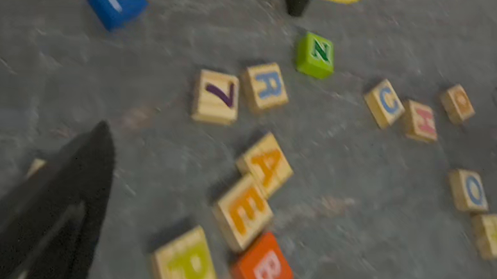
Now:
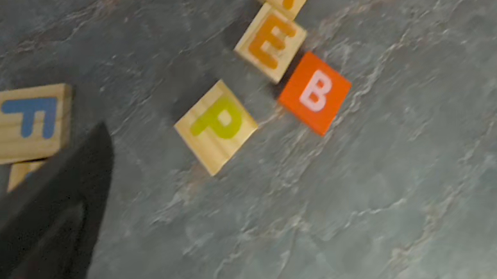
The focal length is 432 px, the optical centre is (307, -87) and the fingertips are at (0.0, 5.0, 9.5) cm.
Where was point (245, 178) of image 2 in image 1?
out of view
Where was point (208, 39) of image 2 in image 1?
[194, 188]
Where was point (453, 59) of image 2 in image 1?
out of view
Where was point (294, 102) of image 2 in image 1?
[249, 273]
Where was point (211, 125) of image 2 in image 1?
[183, 265]
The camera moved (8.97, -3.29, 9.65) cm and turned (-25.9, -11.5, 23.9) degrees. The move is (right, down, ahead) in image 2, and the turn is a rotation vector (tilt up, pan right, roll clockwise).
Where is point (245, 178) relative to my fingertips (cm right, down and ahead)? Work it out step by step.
Same point in image 1: out of view, so can't triangulate
Depth ≈ 22.1 cm
Right of the camera ≈ -3.1 cm
Down from the camera ≈ 12.8 cm
From the fingertips = (right, down, depth) - fingertips = (-3.1, 12.8, 22.1) - (0.0, 5.0, 9.5) = (-3.1, 7.8, 12.6) cm
Between the fingers? no
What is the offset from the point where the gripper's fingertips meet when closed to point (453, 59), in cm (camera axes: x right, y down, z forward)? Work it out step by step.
Same point in image 1: out of view, so can't triangulate
Depth ≈ 26.6 cm
Right of the camera ≈ 9.0 cm
Down from the camera ≈ 8.5 cm
From the fingertips = (right, down, depth) - fingertips = (9.0, 8.5, 26.6) - (0.0, 5.0, 9.5) = (9.0, 3.5, 17.1) cm
Between the fingers? no
